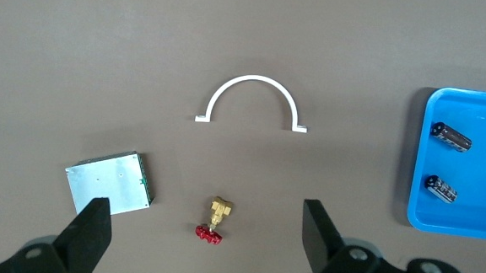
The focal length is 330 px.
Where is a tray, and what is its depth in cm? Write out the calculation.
Position in the image: (467, 110)
Edges: (450, 88), (450, 233)
Apparent size = 233 - 88 = 145 px
Physical size ~ 26.4 cm
Depth = focal length * physical size / apparent size = 330 * 26.4 / 145 = 60.1 cm
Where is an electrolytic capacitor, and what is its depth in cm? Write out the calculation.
Position in the image: (440, 131)
Edges: (433, 126), (469, 149)
Apparent size = sqrt((469 - 433)**2 + (149 - 126)**2) = 43 px
Physical size ~ 7.1 cm
Depth = focal length * physical size / apparent size = 330 * 7.1 / 43 = 54.5 cm
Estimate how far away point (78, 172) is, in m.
0.57
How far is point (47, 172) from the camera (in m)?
0.61
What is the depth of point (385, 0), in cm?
58.5
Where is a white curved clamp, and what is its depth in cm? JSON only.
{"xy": [201, 119], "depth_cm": 57.7}
